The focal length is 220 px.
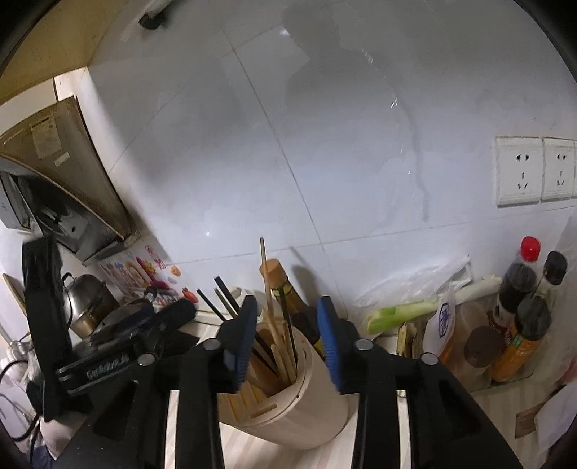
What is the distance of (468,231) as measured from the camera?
8.92 inches

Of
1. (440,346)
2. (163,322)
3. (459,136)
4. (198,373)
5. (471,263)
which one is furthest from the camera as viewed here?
(471,263)

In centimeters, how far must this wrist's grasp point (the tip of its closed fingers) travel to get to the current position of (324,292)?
26.8

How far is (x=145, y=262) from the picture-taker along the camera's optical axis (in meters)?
0.580

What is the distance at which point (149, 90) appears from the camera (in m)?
0.246

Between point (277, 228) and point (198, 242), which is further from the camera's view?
point (198, 242)

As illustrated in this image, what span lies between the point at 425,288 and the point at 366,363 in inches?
9.44

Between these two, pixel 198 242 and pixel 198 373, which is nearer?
pixel 198 373

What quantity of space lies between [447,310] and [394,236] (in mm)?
123

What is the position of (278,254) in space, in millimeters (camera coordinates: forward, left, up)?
(367, 17, -19)

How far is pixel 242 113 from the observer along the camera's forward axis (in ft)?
0.798

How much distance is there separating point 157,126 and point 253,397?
405 mm

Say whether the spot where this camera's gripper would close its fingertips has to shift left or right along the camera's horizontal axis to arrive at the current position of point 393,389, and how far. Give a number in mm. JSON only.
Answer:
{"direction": "right", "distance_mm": 32}

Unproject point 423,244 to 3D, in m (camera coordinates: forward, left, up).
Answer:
(0.266, -0.184, -0.002)

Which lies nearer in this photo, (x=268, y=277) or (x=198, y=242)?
(x=268, y=277)

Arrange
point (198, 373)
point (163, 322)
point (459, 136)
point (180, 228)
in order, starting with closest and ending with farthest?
point (198, 373)
point (163, 322)
point (459, 136)
point (180, 228)

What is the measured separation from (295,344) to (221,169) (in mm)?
255

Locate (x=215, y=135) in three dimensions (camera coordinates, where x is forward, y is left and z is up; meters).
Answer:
(0.272, 0.100, 0.148)

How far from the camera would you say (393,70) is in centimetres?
15.9

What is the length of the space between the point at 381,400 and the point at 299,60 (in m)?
0.280

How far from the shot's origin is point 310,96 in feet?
0.683

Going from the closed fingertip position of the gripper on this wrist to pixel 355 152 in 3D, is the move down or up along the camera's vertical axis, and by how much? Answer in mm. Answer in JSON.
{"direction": "up", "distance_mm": 139}

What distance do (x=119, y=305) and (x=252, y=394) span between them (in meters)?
0.909

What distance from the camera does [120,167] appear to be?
37.1cm

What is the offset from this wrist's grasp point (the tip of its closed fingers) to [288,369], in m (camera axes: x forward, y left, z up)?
(0.076, 0.001, -0.093)

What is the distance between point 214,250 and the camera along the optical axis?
421mm

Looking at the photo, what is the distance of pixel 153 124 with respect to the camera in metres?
0.285
